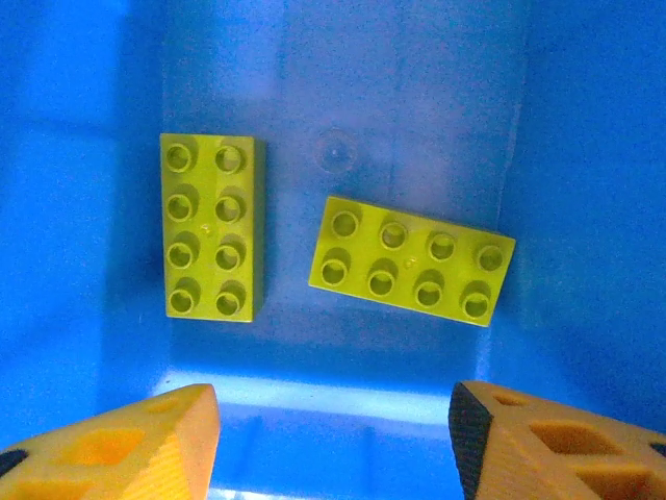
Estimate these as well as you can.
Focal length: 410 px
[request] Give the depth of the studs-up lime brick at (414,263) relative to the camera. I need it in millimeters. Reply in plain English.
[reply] The distance between the lens and the studs-up lime brick at (414,263) is 139 mm.
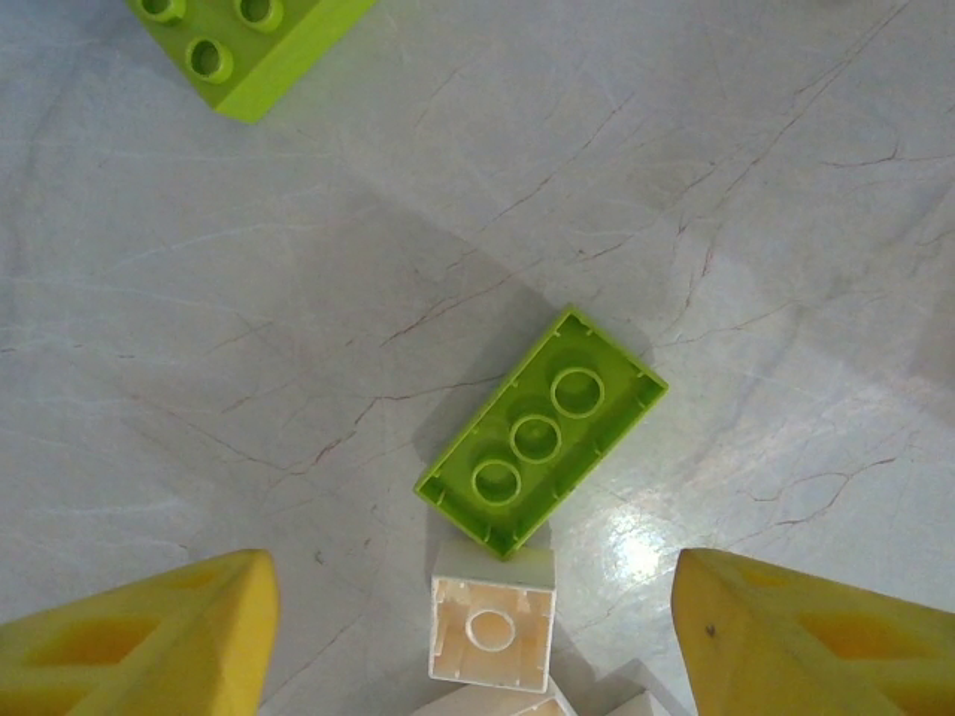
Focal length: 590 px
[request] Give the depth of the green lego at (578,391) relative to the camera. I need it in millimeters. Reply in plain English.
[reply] The distance between the lens and the green lego at (578,391) is 147 mm.
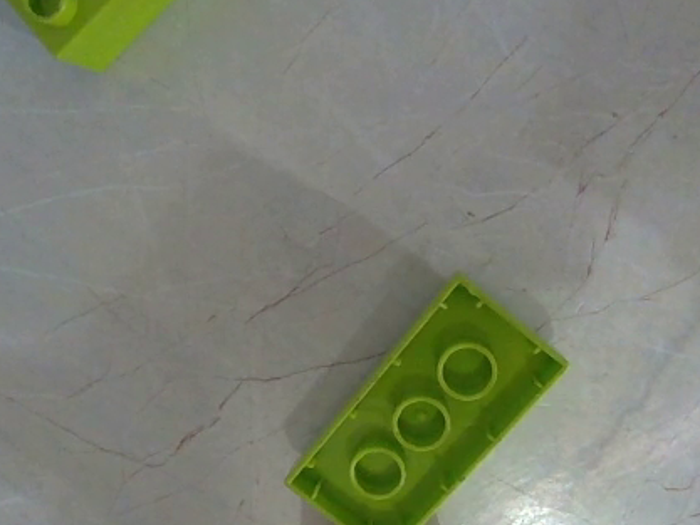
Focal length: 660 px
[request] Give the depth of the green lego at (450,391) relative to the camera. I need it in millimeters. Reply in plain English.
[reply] The distance between the lens and the green lego at (450,391) is 146 mm.
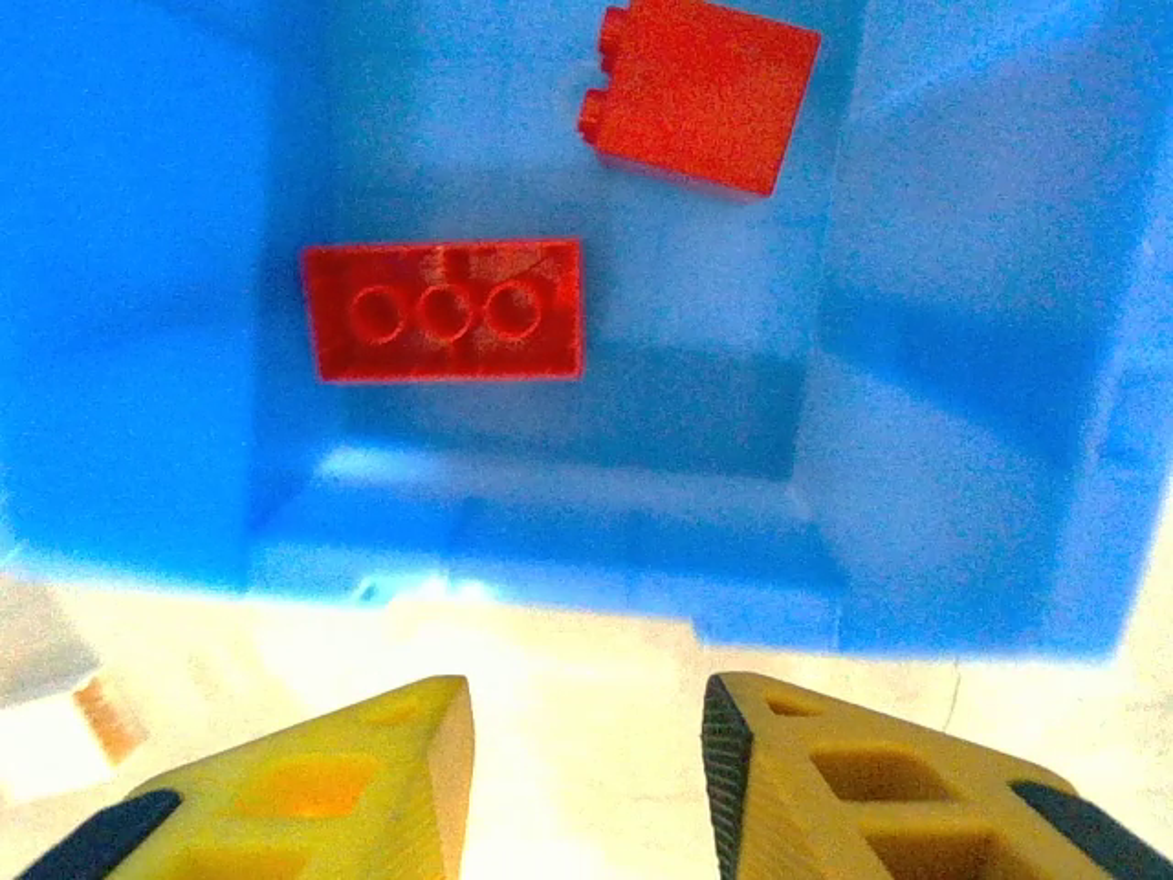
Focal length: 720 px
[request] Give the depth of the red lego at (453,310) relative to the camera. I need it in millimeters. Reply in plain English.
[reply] The distance between the lens and the red lego at (453,310) is 170 mm.
